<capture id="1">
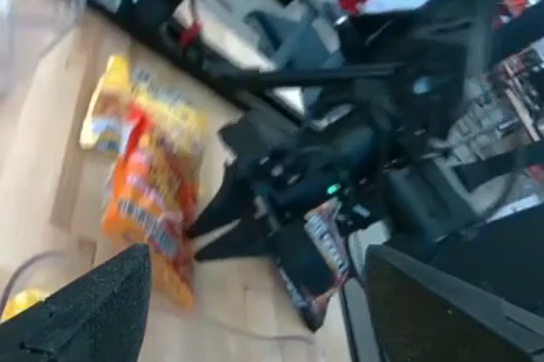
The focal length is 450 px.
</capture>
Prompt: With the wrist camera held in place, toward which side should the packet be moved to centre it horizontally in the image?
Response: Right

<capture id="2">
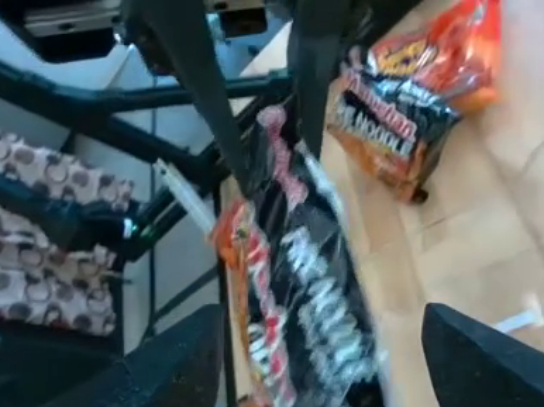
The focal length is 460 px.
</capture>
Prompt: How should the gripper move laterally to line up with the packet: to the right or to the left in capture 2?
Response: Right

